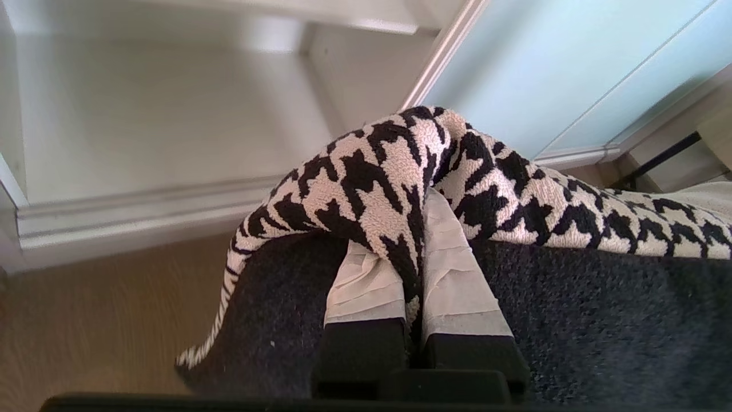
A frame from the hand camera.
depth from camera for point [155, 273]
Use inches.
30.9 inches
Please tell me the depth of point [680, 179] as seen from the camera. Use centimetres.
155.9 centimetres
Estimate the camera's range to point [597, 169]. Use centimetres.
167.5 centimetres
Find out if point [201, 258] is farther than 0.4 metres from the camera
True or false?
True
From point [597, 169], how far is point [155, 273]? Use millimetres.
1770 millimetres
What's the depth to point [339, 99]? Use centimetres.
103.8 centimetres
